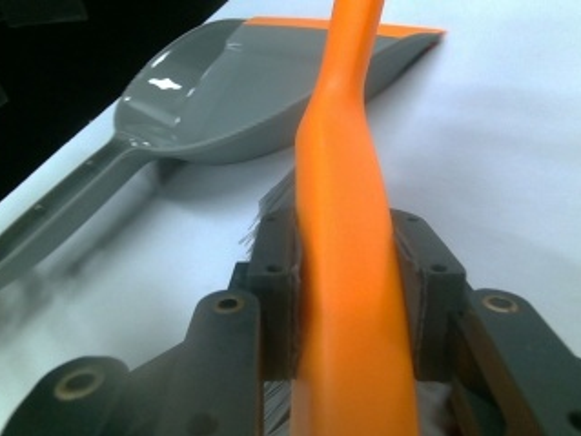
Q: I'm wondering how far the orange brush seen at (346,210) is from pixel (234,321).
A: Straight line: 37 millimeters.
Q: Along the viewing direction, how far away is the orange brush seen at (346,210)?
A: I'd estimate 89 millimeters.
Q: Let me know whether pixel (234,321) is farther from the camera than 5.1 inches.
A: Nope.
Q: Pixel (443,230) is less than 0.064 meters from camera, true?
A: Nope.
